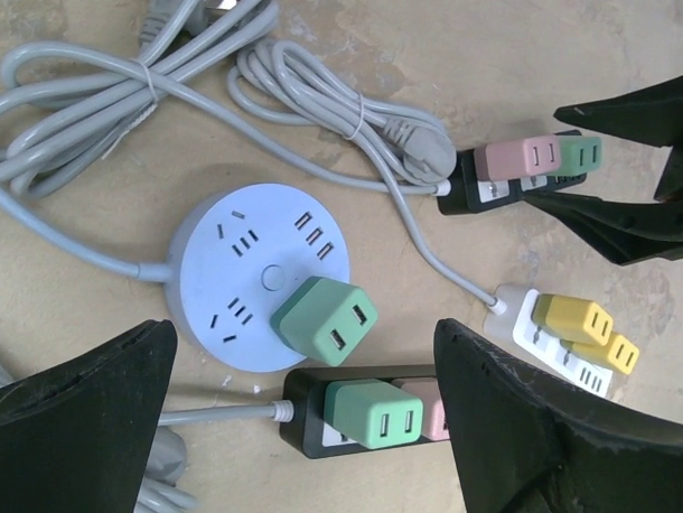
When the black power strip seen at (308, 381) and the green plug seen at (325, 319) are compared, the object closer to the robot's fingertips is the green plug.
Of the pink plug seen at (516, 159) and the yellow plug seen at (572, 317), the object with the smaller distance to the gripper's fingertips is the pink plug.
